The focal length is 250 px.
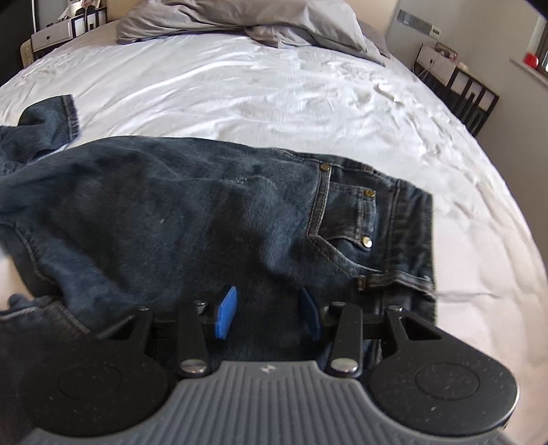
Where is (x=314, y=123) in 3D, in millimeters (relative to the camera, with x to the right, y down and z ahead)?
(63, -155, 344)

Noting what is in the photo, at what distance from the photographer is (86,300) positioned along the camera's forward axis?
12.7 cm

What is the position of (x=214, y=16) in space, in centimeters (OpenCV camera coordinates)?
(-18.6, -71.3, 61.5)

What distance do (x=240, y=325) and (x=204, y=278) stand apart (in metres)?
0.038

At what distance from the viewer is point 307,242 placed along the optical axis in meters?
0.175

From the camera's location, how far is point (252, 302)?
155 millimetres

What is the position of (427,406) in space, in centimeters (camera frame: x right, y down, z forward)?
(3.4, 3.8, 3.8)

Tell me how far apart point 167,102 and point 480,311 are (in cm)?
50.6

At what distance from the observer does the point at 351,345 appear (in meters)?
0.065

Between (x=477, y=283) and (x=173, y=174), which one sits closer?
(x=173, y=174)

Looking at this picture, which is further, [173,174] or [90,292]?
[173,174]

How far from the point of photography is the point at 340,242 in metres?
0.179

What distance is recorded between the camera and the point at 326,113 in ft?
1.216

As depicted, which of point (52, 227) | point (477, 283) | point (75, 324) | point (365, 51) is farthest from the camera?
point (365, 51)

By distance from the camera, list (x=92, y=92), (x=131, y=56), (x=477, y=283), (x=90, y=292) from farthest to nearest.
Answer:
(x=131, y=56) > (x=92, y=92) > (x=477, y=283) > (x=90, y=292)

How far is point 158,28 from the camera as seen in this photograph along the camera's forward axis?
593 mm

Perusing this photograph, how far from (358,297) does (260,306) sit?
63mm

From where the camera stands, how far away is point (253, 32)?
64.7cm

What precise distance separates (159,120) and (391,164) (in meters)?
0.324

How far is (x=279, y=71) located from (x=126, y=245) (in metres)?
0.477

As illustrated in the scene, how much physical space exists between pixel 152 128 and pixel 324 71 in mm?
436

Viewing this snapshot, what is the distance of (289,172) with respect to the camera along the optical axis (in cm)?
20.6

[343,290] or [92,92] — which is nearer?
[343,290]
